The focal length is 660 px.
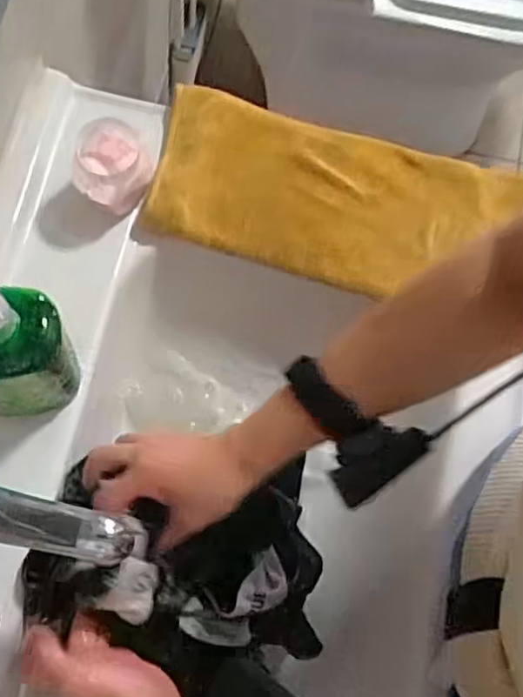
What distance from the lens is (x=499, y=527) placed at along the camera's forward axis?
420 mm

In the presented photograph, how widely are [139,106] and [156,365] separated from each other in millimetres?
239

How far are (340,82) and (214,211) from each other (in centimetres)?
126.8

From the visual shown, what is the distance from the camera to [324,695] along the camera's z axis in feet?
1.720

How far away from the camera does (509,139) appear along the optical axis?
1.908m

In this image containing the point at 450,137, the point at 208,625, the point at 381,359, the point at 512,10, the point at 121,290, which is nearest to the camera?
the point at 381,359

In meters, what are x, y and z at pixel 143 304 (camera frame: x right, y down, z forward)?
(-0.113, -0.038, 0.612)

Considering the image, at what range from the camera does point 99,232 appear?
579mm

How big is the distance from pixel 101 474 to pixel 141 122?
330 mm

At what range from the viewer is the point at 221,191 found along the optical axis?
1.958 feet

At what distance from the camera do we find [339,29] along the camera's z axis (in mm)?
1571

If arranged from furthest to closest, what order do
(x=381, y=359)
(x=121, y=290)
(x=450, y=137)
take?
1. (x=450, y=137)
2. (x=121, y=290)
3. (x=381, y=359)

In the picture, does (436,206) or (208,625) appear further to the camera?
(436,206)

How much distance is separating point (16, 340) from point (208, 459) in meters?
0.154

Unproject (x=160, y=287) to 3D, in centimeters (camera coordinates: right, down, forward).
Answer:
(-9.6, -5.3, 60.8)

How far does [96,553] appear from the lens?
370 mm

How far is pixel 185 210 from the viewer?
585 mm

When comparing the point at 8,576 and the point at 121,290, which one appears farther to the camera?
the point at 121,290

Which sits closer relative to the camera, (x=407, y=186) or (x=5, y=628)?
(x=5, y=628)

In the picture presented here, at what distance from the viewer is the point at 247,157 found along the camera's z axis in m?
0.605

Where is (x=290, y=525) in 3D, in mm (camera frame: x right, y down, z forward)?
(24, 158, 574)

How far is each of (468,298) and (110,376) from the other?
346 mm

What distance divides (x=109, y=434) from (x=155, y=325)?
0.116 m
